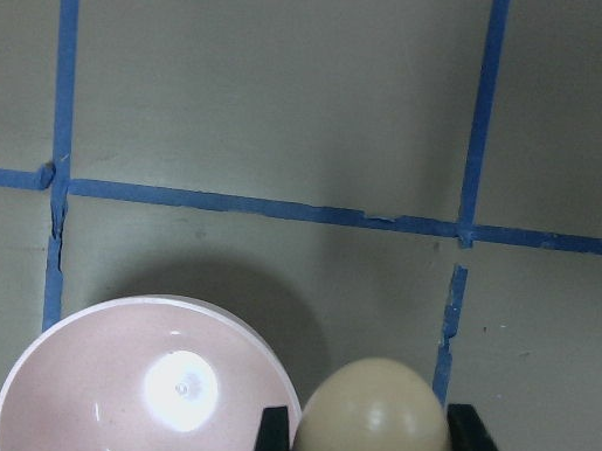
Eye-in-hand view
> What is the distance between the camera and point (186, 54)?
30.9cm
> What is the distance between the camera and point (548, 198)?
32.2cm
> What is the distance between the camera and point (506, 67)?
31.2cm
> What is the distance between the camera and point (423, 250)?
32.4cm
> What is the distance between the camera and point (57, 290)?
32.4cm
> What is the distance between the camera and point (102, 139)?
31.4cm
